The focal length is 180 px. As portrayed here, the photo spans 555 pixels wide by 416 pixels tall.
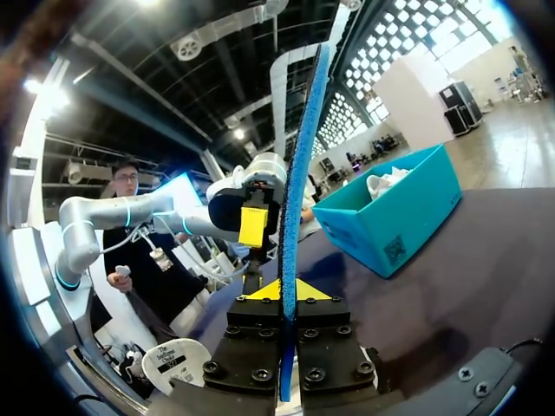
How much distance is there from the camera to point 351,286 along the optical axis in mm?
333

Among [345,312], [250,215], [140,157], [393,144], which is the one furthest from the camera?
[393,144]

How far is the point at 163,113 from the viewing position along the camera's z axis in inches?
156.75

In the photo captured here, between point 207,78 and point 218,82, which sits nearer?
point 207,78

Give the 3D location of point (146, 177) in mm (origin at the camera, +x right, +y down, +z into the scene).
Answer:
(-5595, -1399, 5399)

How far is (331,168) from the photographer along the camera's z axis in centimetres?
745.4

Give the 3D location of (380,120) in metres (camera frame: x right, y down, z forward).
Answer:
(3.560, -3.665, 5.877)

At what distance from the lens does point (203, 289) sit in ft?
2.956

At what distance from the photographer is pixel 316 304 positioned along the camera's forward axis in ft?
0.262

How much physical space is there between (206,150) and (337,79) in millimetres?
6402

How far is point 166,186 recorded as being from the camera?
1.644 metres

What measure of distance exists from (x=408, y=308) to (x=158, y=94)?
5978 mm

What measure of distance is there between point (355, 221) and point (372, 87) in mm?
6934

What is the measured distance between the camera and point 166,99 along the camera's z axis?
359.6 centimetres

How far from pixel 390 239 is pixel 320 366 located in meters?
0.280

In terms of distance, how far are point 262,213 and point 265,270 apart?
633 millimetres

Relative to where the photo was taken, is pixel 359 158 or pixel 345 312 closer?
pixel 345 312

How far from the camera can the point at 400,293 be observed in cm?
23.1

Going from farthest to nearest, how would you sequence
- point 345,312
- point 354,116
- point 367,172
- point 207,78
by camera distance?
point 354,116
point 207,78
point 367,172
point 345,312

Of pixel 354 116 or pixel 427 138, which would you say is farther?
pixel 354 116

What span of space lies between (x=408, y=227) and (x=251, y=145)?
8546 millimetres

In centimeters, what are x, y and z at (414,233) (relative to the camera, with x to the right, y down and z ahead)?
(23.3, 3.8, 28.1)

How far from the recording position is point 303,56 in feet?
13.909
